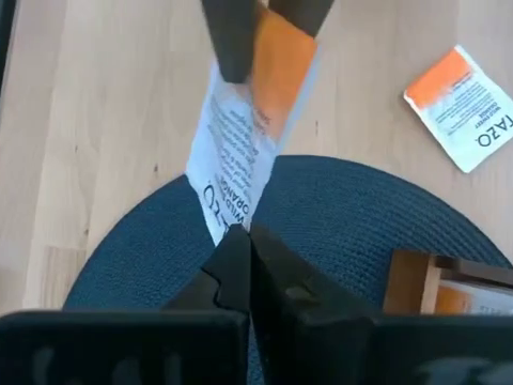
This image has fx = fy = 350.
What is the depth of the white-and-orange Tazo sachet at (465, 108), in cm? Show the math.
Real size ≈ 8.2 cm
Edge pixels: (431, 69), (498, 147)
Apparent size = √((498 - 431)² + (147 - 69)²) = 103 px
Depth = focal length × real size / apparent size = 350 × 8.2 / 103 = 27.9 cm
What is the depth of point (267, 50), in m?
0.102
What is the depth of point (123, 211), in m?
0.282
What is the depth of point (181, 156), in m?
0.285
